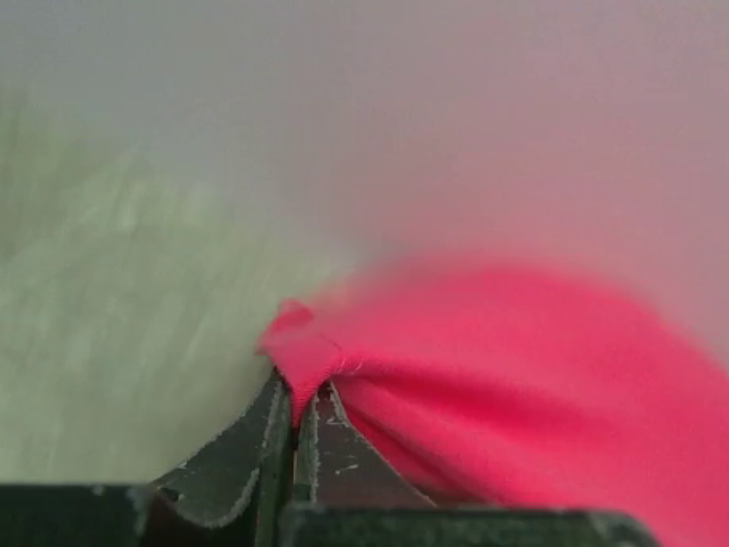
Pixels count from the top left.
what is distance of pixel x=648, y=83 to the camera 16.8 inches
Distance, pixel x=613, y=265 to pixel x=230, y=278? 13.0 inches
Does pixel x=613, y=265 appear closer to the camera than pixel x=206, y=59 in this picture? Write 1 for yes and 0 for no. 0
